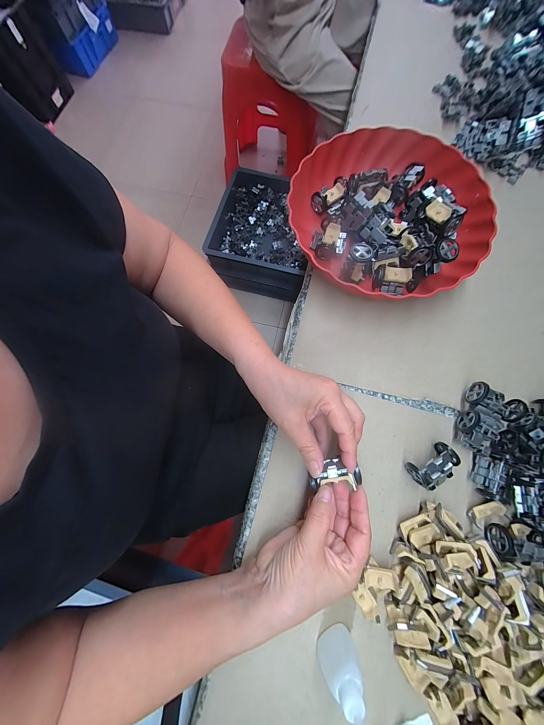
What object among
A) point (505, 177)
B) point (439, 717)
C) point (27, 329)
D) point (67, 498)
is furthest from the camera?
point (505, 177)

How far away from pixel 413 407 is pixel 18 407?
0.35 metres

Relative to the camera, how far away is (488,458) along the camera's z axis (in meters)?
0.28

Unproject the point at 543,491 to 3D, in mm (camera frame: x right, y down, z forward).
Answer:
(284, 135, 262)

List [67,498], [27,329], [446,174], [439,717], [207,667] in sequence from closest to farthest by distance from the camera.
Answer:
[27,329], [67,498], [207,667], [439,717], [446,174]

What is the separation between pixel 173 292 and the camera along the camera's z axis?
28.0 cm

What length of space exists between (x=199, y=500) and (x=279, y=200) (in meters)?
1.18

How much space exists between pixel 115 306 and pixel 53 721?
321 millimetres

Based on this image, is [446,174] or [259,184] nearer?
[446,174]

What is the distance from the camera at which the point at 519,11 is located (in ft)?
1.43

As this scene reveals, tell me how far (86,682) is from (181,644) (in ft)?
0.26

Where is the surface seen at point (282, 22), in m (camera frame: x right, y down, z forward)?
(0.033, -1.040, 0.766)

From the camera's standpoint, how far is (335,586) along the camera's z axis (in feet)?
0.68

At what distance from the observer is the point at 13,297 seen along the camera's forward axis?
130 mm

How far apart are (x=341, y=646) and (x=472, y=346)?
1.148 ft

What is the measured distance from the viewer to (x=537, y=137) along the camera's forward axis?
372 mm

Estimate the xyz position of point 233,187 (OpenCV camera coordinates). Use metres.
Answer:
(-0.169, -0.776, 1.108)

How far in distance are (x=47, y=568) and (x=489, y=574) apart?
357 mm

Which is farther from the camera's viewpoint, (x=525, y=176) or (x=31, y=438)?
(x=525, y=176)

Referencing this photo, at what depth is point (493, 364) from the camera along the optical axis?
12.22 inches

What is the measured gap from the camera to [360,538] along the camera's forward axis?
22.7 cm

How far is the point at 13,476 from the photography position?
142 millimetres

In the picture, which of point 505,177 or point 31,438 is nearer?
point 31,438
